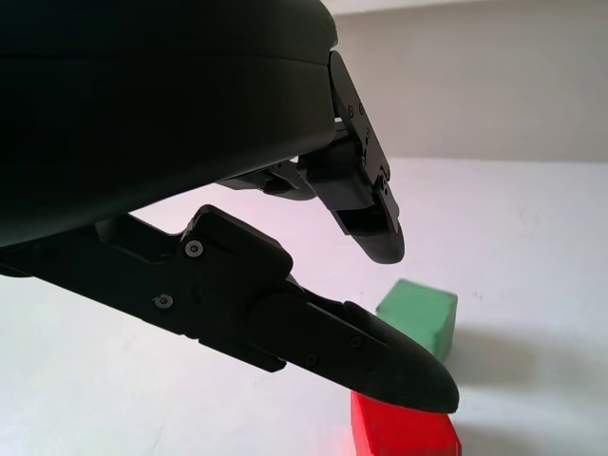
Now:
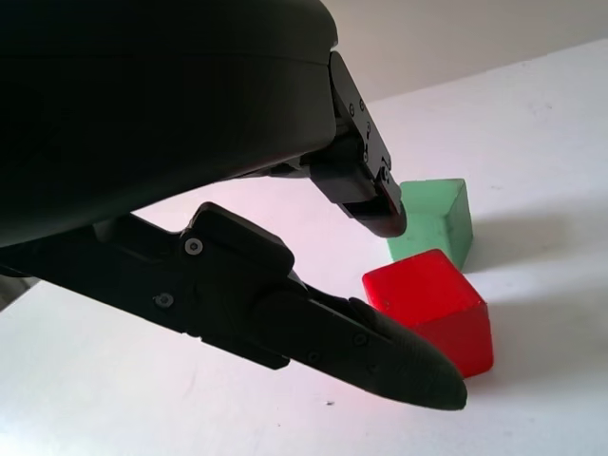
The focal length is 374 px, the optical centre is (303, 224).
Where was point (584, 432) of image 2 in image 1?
out of view
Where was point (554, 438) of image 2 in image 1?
out of view
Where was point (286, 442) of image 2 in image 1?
out of view
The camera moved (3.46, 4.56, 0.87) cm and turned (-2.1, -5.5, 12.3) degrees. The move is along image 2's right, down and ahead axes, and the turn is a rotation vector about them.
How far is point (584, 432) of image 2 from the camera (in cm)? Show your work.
Same point in image 1: out of view, so can't triangulate
Depth by eye ≈ 15.1 cm
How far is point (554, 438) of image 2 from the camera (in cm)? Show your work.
Same point in image 1: out of view, so can't triangulate
Depth by eye ≈ 15.3 cm
